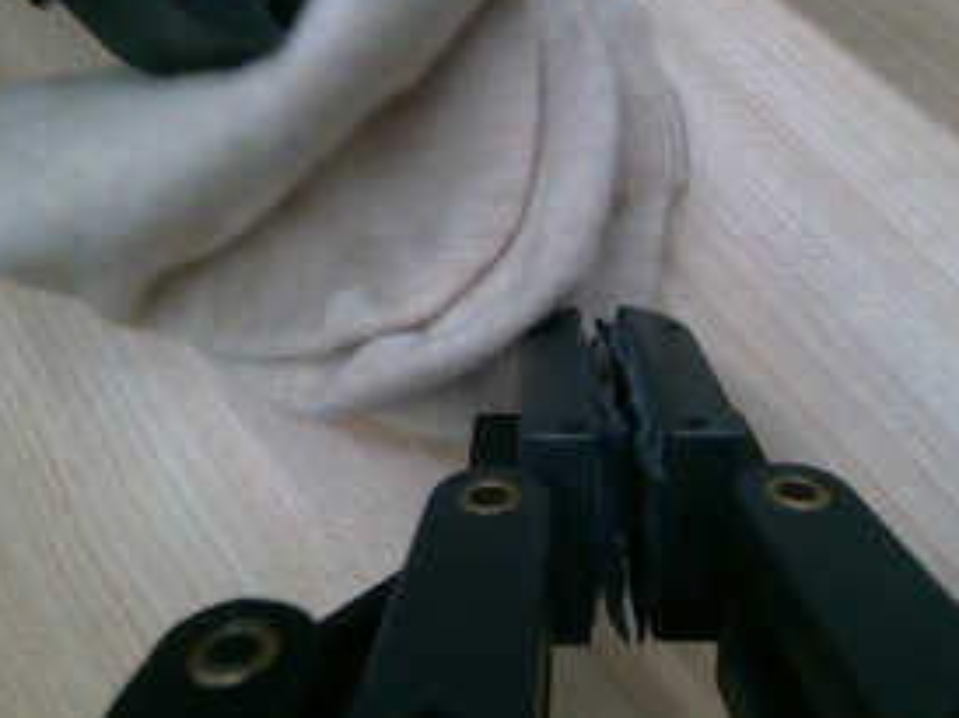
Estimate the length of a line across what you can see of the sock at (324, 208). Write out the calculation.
True span: about 9.4 cm
Edges: (114, 321), (648, 35)
Apparent span = sqrt((648 - 114)^2 + (321 - 35)^2) = 606 px
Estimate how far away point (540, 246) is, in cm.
8.7
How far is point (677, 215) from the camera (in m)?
0.121
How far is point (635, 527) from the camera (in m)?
0.069
